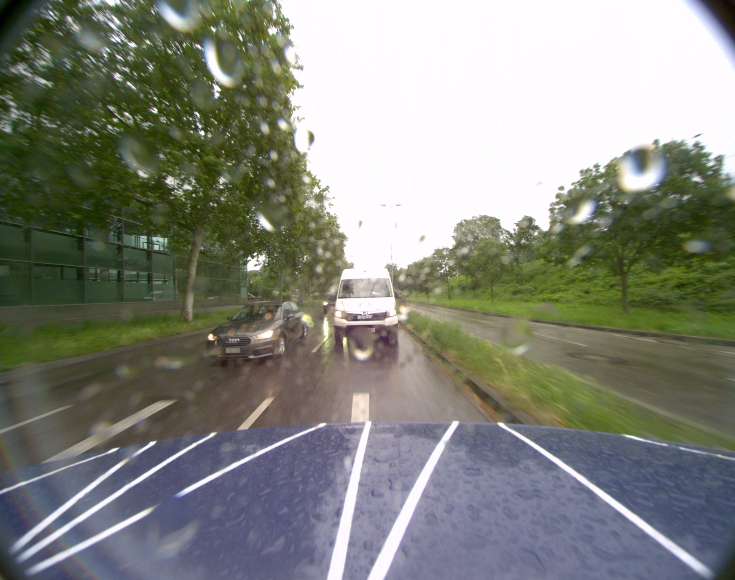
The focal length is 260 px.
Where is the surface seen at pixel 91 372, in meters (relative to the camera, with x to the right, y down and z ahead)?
(-6.67, 1.92, 6.20)

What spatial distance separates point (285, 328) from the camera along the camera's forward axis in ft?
22.9

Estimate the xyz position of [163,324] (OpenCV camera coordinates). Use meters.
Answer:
(-10.70, 1.63, 13.42)

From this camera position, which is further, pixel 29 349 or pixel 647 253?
pixel 647 253

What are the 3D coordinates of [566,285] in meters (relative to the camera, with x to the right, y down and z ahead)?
(19.24, -0.69, 25.17)

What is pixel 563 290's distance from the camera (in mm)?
24298

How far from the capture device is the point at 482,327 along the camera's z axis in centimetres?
1242

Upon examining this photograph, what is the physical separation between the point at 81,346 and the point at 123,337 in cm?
112

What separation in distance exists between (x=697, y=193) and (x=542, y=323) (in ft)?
26.6

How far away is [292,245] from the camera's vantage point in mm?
24066

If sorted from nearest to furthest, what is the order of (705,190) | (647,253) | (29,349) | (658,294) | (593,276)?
(29,349) < (705,190) < (647,253) < (658,294) < (593,276)

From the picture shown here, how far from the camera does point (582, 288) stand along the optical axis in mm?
21602

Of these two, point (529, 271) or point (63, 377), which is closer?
point (63, 377)

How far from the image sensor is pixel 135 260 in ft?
102

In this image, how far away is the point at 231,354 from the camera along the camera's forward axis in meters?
5.63

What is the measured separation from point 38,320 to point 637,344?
28.2 meters

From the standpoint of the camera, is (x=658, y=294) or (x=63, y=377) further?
(x=658, y=294)

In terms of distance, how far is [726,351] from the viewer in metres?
7.72

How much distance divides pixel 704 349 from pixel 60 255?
139 ft

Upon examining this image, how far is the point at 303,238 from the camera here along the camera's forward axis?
999 inches

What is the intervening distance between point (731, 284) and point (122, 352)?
2759cm

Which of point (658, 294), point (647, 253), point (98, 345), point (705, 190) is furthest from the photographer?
point (658, 294)

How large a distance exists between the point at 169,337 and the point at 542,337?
14530 millimetres
